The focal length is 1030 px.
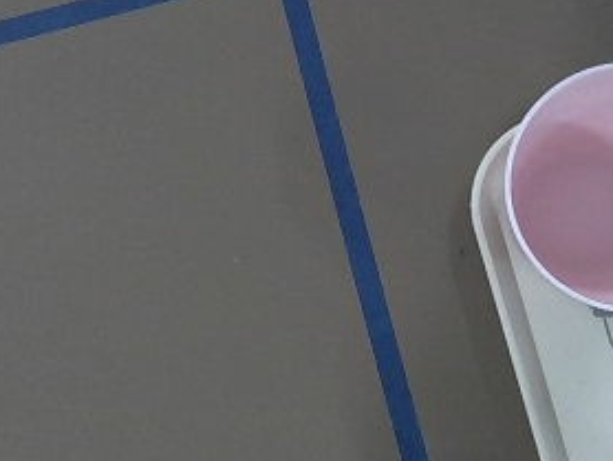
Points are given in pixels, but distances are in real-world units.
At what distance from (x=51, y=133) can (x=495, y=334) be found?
0.19 m

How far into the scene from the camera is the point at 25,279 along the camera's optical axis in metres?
0.40

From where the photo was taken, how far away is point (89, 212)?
0.41m

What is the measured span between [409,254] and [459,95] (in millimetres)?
66

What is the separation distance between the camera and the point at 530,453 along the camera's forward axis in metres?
0.39

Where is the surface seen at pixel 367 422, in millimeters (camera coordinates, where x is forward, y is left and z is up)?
(391, -23, -73)

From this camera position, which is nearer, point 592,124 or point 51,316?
point 592,124

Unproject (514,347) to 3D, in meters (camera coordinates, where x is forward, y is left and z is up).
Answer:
(0.387, -0.079, -0.044)

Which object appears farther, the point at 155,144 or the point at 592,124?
the point at 155,144

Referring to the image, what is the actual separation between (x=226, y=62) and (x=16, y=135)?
8.8 centimetres

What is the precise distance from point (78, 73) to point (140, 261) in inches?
3.11

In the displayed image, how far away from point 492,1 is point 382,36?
0.150 feet

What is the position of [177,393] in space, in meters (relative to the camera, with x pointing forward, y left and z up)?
(0.397, 0.049, -0.063)

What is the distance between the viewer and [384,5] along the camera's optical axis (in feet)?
1.33

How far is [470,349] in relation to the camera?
15.38 inches

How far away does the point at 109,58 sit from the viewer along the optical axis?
0.41 m

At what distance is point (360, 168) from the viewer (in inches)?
15.72

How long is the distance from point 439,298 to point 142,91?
14.3 centimetres

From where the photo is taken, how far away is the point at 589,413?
384 mm

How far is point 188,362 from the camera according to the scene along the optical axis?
1.304 ft
